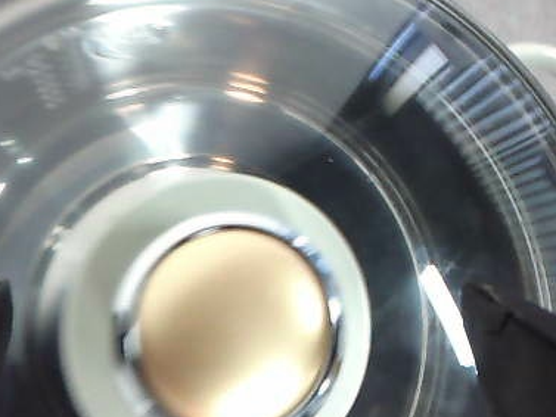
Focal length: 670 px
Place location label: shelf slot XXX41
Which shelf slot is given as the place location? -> The place location is shelf slot XXX41.
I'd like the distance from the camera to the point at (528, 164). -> 229 millimetres
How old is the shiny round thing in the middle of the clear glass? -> The photo can't show that.
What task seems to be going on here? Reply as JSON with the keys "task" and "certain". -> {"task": "reaching for or handling a glass lid by its knob", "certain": false}
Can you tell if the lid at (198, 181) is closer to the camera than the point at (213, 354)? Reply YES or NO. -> NO
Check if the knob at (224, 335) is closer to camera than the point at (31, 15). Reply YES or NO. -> YES
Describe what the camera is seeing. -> This is a close, slightly blurry view looking down on what appears to be a clear glass lid. A shiny, gold-toned round knob with a pale ring around it sits on the glass, and bright lights reflect off the surface. Dark shapes that look like parts of a gripper show at the lower left and right edges.
